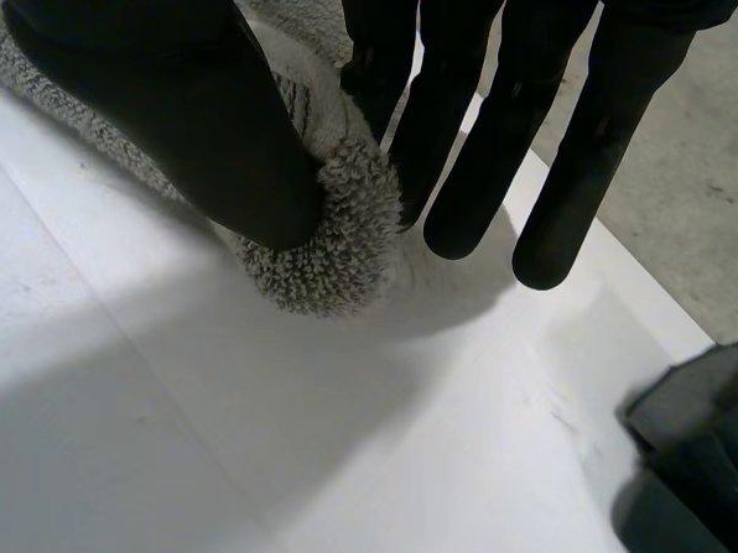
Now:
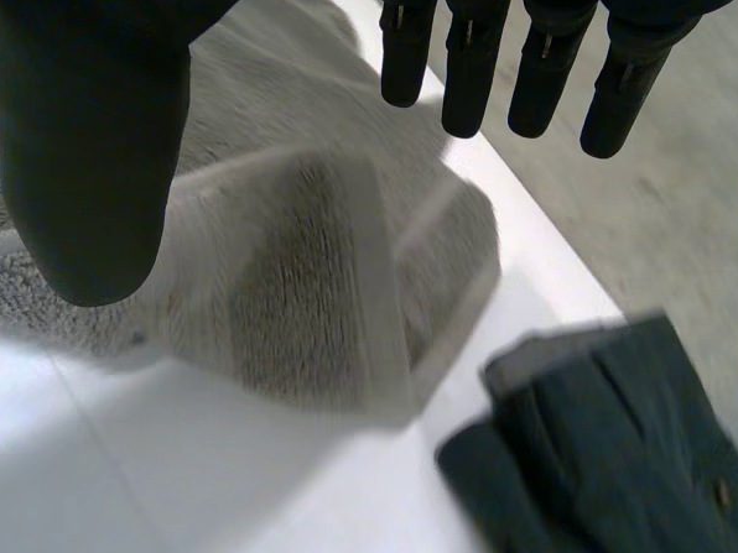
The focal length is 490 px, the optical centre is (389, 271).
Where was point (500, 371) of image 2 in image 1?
[647, 414]
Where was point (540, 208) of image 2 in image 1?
[598, 221]
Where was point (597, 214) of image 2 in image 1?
[661, 223]
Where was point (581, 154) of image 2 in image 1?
[639, 161]
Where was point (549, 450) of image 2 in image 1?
out of view
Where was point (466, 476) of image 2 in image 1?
[660, 550]
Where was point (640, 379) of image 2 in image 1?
out of view
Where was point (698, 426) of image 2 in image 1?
out of view
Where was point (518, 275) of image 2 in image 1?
[607, 296]
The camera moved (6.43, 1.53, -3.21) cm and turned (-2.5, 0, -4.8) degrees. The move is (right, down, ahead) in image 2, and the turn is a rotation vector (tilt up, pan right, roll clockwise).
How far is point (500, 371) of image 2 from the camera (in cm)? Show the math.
In image 1: (647, 414)
Lens distortion: small
Without the rotation = (647, 414) rotated by (2.5, 0, 4.8) degrees = (632, 412)
Disparity in x = 632 - 500 = 132 px
Pixels from centre = 632 - 389 = 243 px
Depth = (focal length * move right - pixels from centre * move ahead) / disparity = (490 * 6.43 - 243 * (-3.21)) / 132 = (3150.7 - (-780.03)) / 132 = 3930.73 / 132 = 29.8 cm
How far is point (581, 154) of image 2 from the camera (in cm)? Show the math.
In image 1: (639, 161)
Lens distortion: small
Without the rotation = (639, 161) rotated by (2.5, 0, 4.8) degrees = (651, 160)
Disparity in x = 651 - 581 = 70 px
Pixels from centre = 651 - 389 = 262 px
Depth = (focal length * move right - pixels from centre * move ahead) / disparity = (490 * 6.43 - 262 * (-3.21)) / 70 = (3150.7 - (-841.02)) / 70 = 3991.72 / 70 = 57.0 cm
